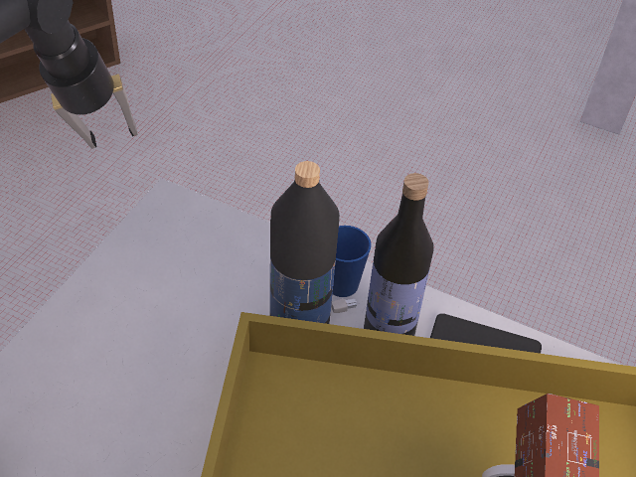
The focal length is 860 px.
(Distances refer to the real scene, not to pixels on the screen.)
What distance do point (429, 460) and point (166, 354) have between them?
0.39 meters

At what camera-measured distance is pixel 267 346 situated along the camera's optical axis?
3.973 feet

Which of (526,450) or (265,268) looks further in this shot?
(265,268)

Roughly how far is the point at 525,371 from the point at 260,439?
368 millimetres

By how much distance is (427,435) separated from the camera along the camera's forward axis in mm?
1149

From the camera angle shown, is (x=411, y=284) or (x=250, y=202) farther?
(x=250, y=202)

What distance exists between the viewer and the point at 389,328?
120.4 centimetres

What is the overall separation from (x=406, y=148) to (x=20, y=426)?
1.87m

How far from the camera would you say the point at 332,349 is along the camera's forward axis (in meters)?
1.20

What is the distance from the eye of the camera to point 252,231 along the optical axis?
138.7 cm

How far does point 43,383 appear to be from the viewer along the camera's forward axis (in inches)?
46.33

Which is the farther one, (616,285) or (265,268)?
(616,285)

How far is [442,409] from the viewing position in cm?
117.7

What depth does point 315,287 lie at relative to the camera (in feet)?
3.74

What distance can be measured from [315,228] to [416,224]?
12.8cm

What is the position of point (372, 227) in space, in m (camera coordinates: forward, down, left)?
(2.542, -0.034, -0.160)

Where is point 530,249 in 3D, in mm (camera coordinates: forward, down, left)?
(2510, 33, -614)
